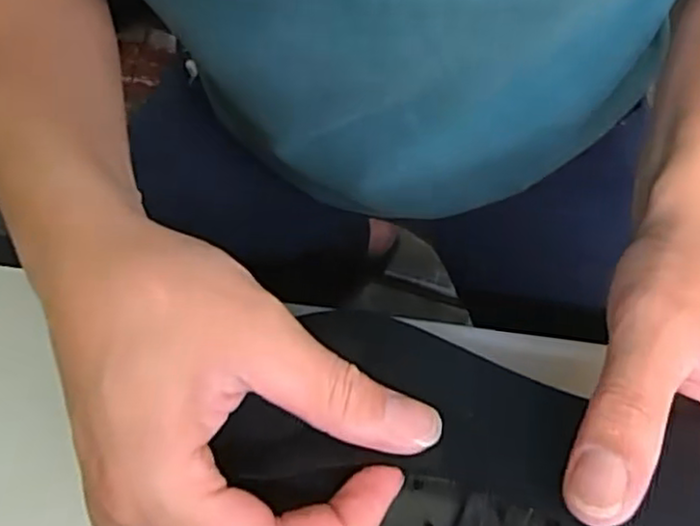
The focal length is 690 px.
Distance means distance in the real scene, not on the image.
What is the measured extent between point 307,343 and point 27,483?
0.216m

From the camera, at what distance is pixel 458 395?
28.2cm

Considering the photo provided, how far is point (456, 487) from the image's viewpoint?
0.801ft

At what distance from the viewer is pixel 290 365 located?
0.767ft

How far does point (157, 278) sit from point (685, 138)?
222 mm

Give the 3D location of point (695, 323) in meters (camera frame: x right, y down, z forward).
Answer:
(0.116, 0.019, 0.232)

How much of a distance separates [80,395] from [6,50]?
14.4cm

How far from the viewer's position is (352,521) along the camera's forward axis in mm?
231

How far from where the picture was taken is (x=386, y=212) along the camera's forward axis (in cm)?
41.4

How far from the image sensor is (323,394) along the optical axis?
0.235 m

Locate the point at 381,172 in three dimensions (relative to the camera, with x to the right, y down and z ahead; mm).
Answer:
(17, -51, 371)

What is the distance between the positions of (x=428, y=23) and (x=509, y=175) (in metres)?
0.157

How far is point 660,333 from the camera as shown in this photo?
0.743 ft

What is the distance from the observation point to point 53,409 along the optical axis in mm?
392

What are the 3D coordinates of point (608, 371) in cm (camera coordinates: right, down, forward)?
(8.2, 3.3, 22.3)

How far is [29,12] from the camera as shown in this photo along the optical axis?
0.290 m
